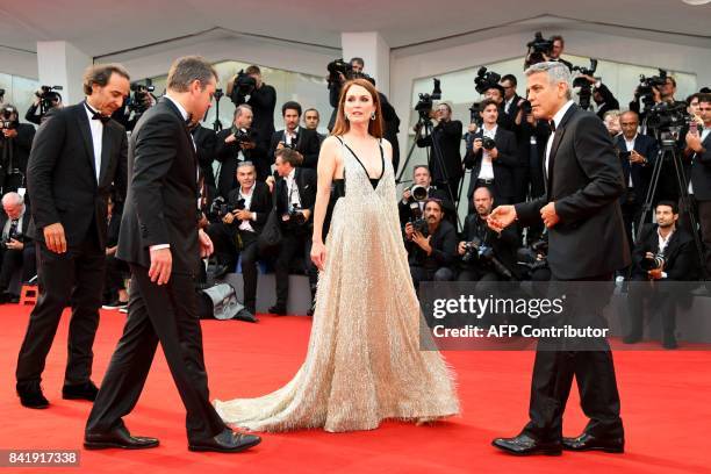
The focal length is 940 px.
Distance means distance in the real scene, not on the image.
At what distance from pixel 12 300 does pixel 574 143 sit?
7.44 meters

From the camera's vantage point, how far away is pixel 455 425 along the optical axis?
4.17m

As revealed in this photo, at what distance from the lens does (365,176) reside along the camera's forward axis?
4.26m

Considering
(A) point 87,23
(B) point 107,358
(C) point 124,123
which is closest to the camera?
(B) point 107,358

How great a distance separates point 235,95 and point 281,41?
2.84 metres

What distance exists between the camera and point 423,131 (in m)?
11.4

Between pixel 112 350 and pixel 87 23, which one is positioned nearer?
pixel 112 350

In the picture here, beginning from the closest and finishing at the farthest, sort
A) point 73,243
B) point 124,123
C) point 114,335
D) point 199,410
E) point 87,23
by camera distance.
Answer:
point 199,410
point 73,243
point 114,335
point 124,123
point 87,23

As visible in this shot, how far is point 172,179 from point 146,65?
9.81 m

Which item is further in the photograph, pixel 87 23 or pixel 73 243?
pixel 87 23

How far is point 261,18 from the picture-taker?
11.2 meters

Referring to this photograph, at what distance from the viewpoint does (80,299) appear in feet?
15.3

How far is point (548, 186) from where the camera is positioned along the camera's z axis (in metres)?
3.82

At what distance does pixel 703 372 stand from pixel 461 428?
97.1 inches

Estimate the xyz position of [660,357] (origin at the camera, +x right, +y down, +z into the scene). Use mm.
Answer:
(2131, 840, 6578)

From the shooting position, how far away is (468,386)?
5.14 m

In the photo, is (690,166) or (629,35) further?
(629,35)

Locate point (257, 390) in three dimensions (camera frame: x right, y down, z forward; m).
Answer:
(-0.51, 0.80, 4.88)

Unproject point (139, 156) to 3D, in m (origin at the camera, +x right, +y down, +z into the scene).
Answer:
(-0.79, -0.30, 3.46)

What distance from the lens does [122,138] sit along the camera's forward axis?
479 cm

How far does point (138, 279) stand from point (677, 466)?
6.99ft

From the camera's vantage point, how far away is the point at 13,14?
11.6m

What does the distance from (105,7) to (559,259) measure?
893 cm
